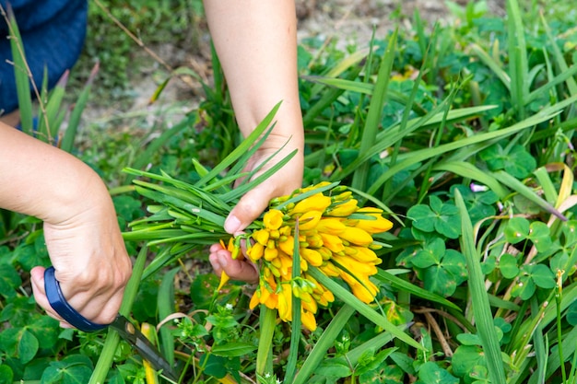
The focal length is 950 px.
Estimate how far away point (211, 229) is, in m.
1.014
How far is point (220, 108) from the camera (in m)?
1.391
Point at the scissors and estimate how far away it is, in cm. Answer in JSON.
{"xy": [115, 325], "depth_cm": 100.6}
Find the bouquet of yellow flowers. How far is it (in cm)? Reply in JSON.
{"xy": [270, 237], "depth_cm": 95.6}
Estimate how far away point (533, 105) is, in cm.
132.3
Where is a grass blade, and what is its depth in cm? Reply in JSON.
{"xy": [375, 110], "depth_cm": 119.3}
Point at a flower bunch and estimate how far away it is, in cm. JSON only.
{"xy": [317, 249], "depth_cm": 96.4}
